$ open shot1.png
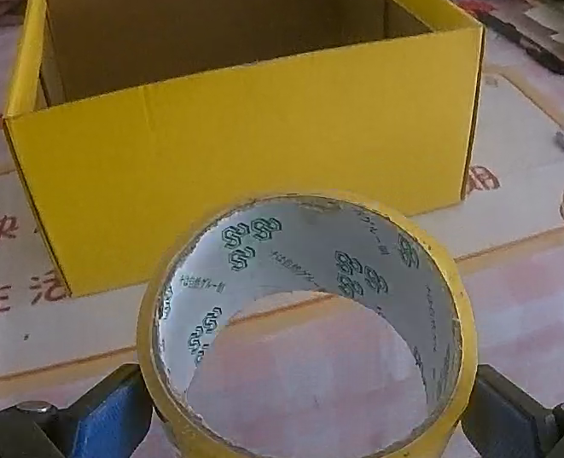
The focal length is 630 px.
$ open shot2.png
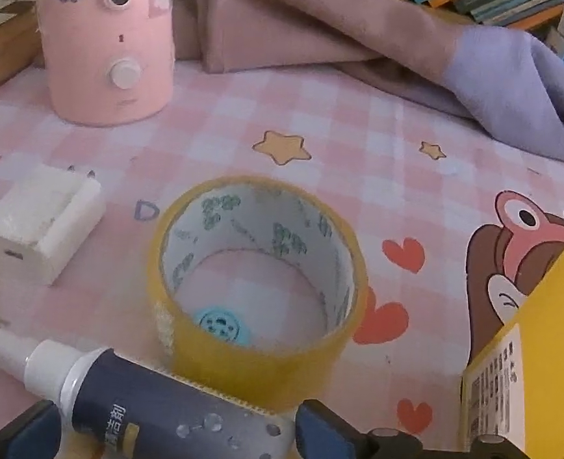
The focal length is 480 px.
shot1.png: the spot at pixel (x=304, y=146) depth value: 31.9 centimeters
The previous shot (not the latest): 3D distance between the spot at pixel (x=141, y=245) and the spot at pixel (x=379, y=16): 22.7 centimeters
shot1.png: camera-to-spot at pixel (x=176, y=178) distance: 30.8 centimeters
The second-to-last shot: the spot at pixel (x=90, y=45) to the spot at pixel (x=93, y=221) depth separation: 14.8 centimeters
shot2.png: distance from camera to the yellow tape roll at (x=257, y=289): 22.0 centimeters
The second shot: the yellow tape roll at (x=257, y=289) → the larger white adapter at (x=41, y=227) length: 10.0 centimeters
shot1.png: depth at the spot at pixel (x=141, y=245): 33.0 centimeters
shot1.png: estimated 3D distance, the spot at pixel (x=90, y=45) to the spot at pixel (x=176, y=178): 21.2 centimeters
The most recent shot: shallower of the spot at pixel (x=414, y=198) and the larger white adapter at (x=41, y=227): the larger white adapter at (x=41, y=227)
